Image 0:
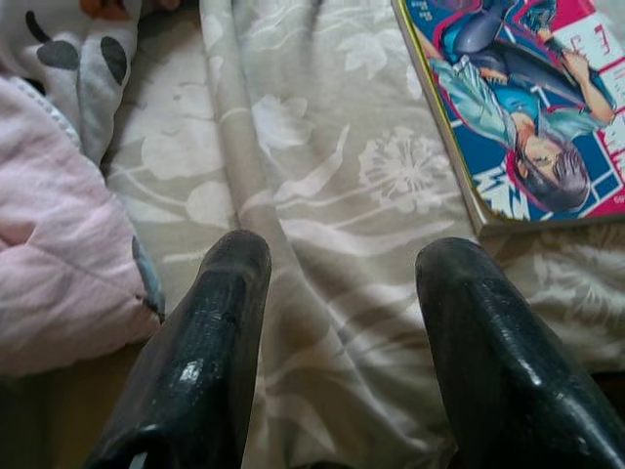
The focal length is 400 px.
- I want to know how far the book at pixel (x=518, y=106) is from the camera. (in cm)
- 25.0 cm
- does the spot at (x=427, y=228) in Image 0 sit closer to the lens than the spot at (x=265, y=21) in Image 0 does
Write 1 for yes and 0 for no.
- 1
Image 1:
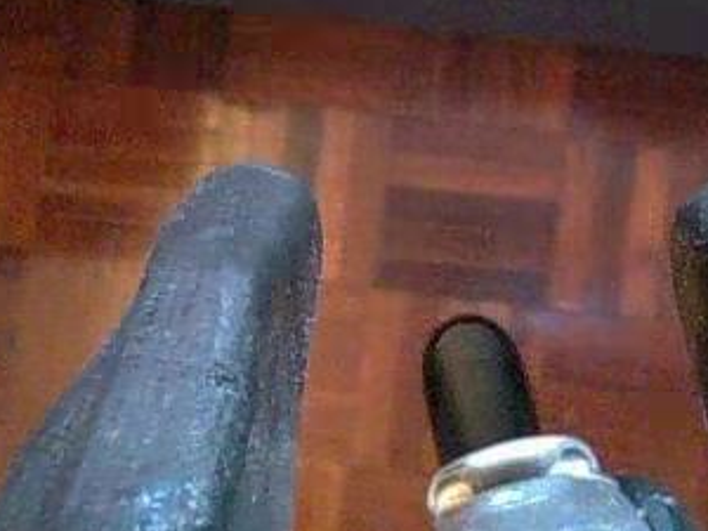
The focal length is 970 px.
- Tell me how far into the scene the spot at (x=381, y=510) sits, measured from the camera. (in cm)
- 70.9 cm
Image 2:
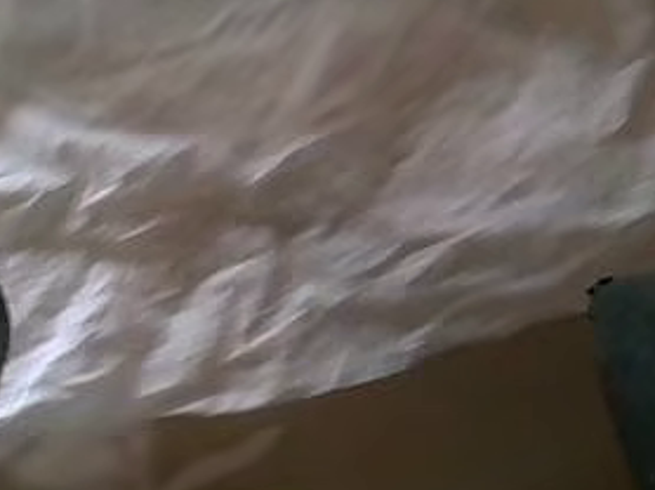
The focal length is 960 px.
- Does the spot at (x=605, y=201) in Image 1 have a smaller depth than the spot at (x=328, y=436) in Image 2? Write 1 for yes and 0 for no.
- 0
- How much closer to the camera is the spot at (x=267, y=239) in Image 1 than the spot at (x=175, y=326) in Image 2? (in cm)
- 9.1 cm
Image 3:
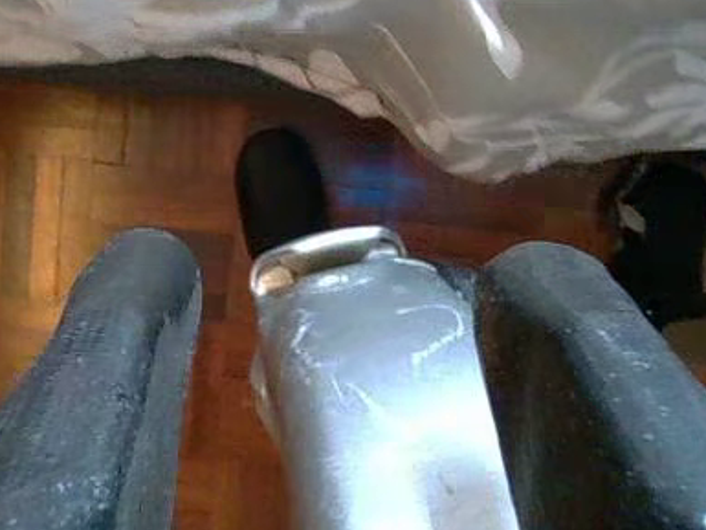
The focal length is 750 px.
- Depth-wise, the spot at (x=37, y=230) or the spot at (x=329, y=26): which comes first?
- the spot at (x=329, y=26)
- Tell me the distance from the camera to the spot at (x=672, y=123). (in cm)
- 29.8 cm
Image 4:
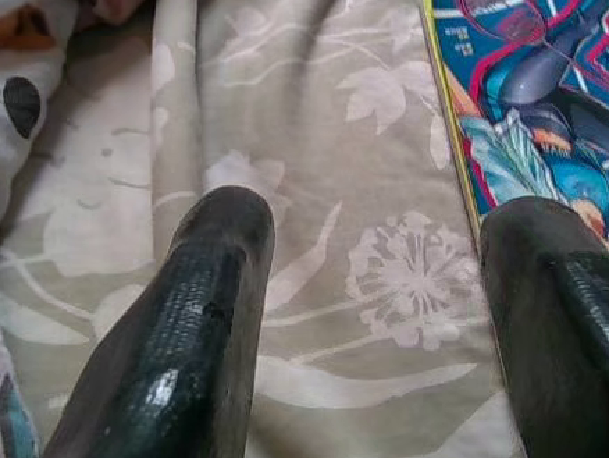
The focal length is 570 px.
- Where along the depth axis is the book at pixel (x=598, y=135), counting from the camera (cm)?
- 25.9 cm
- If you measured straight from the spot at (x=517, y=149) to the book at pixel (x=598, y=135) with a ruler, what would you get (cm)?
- 4.4 cm
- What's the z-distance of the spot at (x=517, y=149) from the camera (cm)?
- 25.3 cm
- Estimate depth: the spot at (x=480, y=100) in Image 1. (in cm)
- 68.9 cm
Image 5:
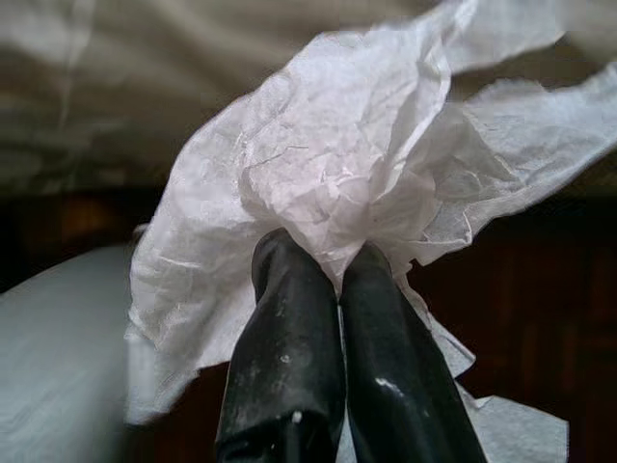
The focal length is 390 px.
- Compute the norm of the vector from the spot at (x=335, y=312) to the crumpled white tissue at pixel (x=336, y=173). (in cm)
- 2.9 cm
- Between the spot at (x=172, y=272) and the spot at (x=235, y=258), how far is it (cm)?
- 2.3 cm
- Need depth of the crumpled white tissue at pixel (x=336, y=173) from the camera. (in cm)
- 7.9 cm
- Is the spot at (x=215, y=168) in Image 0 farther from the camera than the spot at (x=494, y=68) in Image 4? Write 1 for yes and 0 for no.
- 0
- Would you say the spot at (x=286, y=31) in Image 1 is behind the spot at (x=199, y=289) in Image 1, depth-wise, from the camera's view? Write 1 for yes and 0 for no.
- 1
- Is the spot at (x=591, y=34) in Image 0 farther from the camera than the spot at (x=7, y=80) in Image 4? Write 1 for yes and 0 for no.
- 1
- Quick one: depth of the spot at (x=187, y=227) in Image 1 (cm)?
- 8.4 cm
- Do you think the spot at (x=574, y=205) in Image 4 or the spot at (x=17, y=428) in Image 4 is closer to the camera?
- the spot at (x=17, y=428) in Image 4
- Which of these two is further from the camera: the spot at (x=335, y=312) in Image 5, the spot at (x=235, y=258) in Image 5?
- the spot at (x=235, y=258) in Image 5
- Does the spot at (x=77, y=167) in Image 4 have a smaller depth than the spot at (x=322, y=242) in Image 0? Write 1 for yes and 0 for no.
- 0
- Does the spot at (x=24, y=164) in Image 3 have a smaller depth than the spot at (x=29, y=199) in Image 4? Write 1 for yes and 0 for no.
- 0
